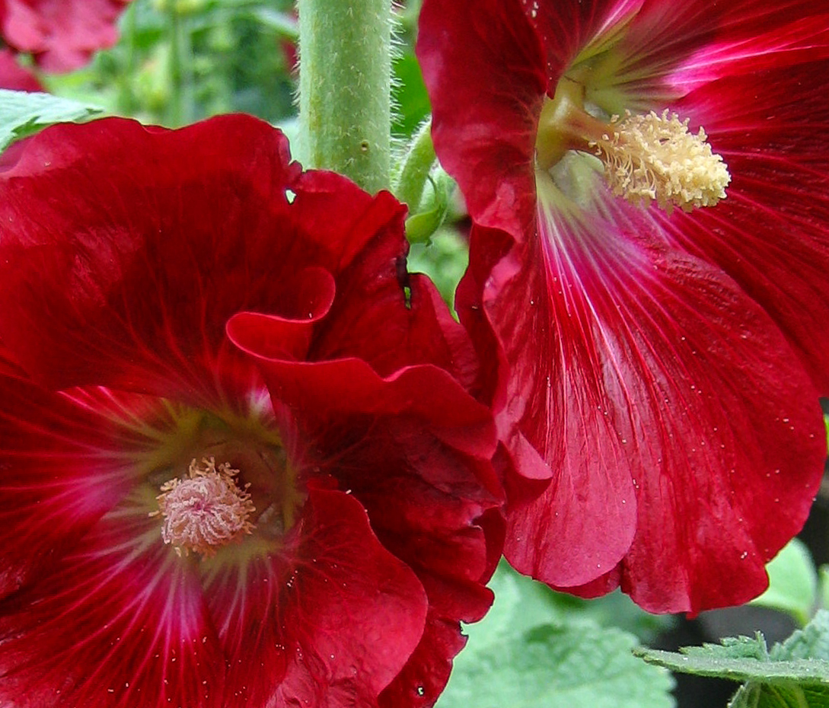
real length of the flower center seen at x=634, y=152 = 3 centimetres
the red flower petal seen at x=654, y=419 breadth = 5 centimetres
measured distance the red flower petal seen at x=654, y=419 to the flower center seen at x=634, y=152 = 4 centimetres
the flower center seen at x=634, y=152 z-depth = 22 centimetres
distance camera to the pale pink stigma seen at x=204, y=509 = 20 centimetres
